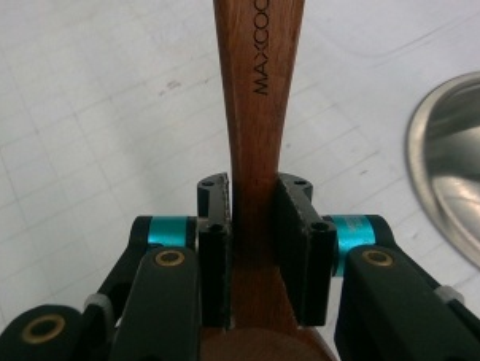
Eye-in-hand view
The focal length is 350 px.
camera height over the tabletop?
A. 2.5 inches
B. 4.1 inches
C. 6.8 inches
C. 6.8 inches

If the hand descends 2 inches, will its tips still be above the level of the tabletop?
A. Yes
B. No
A. Yes

